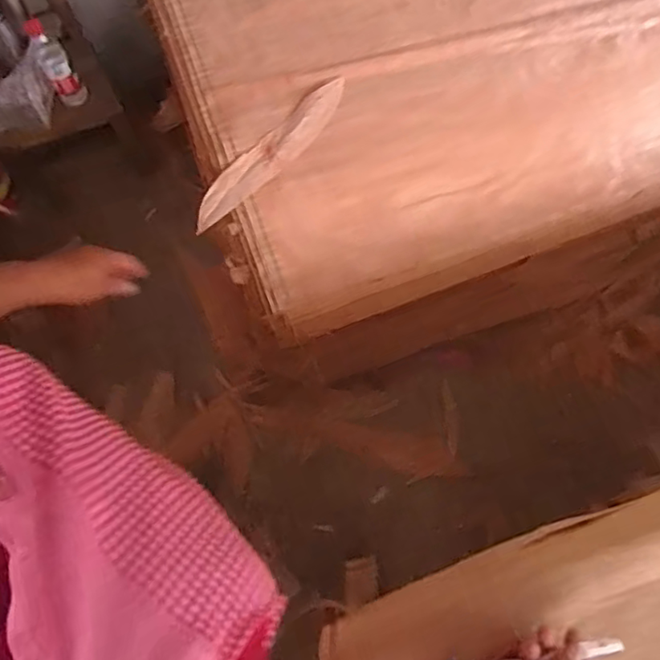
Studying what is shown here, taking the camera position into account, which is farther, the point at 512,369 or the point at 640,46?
the point at 512,369

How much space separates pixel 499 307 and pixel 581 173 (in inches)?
15.08

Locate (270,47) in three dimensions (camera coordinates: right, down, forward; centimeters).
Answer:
(-13.4, -64.0, 121.8)

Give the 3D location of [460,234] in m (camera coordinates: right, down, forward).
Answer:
(0.269, -0.199, 1.118)

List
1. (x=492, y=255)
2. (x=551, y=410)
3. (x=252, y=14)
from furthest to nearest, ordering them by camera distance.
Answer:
(x=551, y=410), (x=252, y=14), (x=492, y=255)

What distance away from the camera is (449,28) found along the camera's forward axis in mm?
1199

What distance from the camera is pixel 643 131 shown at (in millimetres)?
1137

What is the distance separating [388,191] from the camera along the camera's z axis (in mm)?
1115

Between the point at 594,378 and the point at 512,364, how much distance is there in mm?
214

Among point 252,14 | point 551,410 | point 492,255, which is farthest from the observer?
point 551,410

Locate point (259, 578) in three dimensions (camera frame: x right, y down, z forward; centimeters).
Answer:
(-3.7, 13.4, 32.9)

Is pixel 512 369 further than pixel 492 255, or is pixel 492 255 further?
pixel 512 369

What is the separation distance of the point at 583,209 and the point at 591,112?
0.23m

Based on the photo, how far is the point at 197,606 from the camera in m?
0.29

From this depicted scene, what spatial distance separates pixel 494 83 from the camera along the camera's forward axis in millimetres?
1166

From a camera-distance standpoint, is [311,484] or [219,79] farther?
[311,484]

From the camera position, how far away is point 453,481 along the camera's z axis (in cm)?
136.8

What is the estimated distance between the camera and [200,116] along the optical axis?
1.15 metres

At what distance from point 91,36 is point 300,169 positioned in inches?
38.40

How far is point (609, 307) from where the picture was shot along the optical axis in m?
1.55

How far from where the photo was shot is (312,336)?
3.656ft

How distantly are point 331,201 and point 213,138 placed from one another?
27.5 cm

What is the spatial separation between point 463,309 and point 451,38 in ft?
2.09
